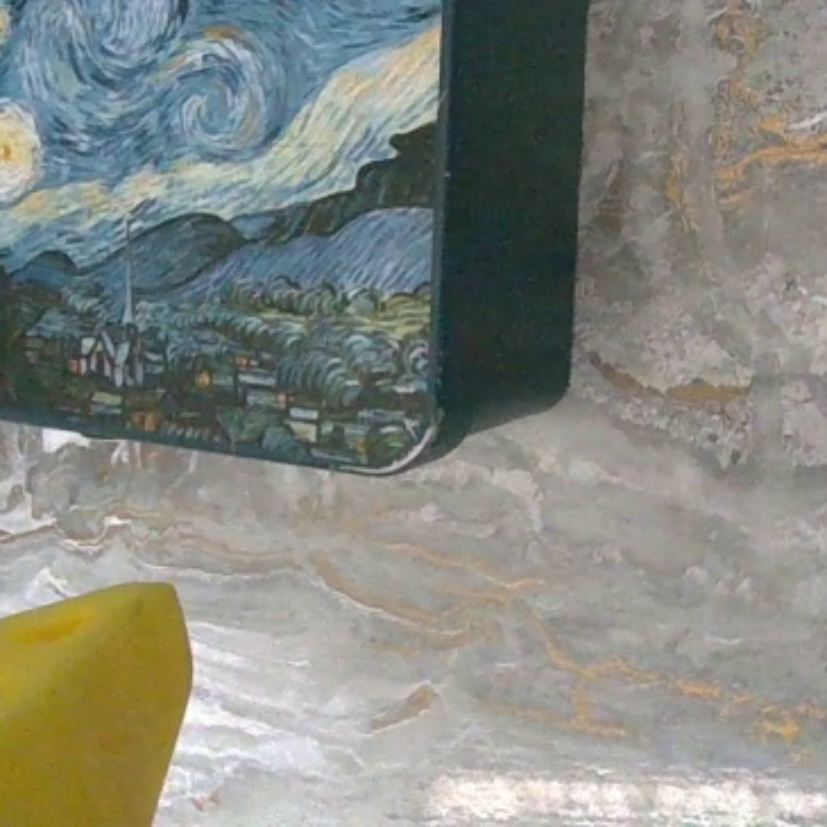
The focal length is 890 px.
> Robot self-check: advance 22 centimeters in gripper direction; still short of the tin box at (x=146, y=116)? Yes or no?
No
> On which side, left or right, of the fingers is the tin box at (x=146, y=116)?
Should be left.
